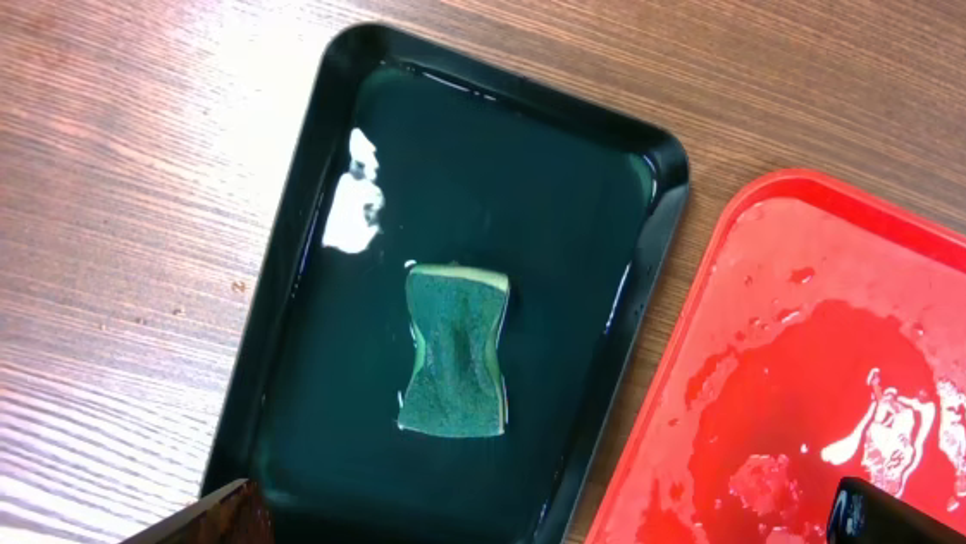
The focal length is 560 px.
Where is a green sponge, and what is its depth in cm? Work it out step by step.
Location: (455, 350)
Endpoints: (451, 438), (461, 268)
Size in pixels = sqrt((461 - 451)^2 + (438 - 268)^2) = 170 px
True size ≈ 9.0 cm
Depth = focal length * true size / size in pixels = 560 * 9.0 / 170 = 29.6 cm
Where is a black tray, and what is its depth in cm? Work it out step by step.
Location: (569, 224)
Endpoints: (261, 270), (623, 376)
Size in pixels = sqrt((623 - 261)^2 + (376 - 270)^2) = 377 px
True size ≈ 19.6 cm
Depth = focal length * true size / size in pixels = 560 * 19.6 / 377 = 29.1 cm
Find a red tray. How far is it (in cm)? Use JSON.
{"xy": [965, 345], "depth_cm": 34.8}
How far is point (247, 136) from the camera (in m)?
0.294
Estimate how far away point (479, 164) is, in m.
0.306
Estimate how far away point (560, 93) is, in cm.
27.3
